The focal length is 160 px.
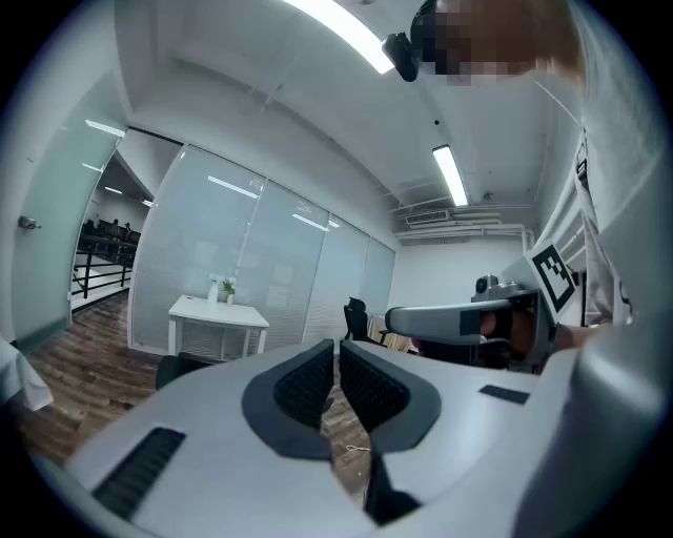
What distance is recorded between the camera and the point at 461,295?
2623mm

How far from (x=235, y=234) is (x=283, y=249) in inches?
23.79

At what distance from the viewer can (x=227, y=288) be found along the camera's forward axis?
142.4 centimetres

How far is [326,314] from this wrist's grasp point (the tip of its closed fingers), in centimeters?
240.9

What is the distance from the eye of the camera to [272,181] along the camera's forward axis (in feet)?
5.823

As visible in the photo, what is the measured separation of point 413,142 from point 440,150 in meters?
0.736

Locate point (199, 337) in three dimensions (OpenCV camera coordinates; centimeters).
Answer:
(-148.0, 76.1, 129.9)

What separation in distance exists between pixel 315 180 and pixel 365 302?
7.565 feet

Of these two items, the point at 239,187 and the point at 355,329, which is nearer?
the point at 239,187

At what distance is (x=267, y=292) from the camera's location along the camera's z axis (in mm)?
1828

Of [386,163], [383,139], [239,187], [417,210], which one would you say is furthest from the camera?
[417,210]

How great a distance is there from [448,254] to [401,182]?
71.23 inches

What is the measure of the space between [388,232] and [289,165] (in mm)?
2444

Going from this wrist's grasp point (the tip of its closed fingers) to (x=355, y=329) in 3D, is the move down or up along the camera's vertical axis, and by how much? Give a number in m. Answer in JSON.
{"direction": "down", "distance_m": 0.799}

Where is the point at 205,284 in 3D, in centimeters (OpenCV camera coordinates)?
(-137.5, 17.9, 137.4)

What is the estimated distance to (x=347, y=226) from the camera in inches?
103.09

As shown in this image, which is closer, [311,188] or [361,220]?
[311,188]

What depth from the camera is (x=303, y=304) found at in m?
2.153

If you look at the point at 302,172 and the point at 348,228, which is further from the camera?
the point at 348,228

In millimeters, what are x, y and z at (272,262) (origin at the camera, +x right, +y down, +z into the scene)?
(-789, -61, 1863)

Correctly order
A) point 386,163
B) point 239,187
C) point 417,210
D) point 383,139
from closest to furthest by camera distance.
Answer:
1. point 239,187
2. point 383,139
3. point 386,163
4. point 417,210

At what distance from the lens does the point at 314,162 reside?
2123 mm

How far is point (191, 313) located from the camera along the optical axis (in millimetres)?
896

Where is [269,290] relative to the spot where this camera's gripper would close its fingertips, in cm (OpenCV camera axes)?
(-83.6, 23.4, 173.6)

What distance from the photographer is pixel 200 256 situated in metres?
1.331

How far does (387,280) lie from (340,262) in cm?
146.5

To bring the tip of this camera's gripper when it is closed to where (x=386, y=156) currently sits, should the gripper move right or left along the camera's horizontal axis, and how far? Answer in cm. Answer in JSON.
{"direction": "right", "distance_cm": 76.9}
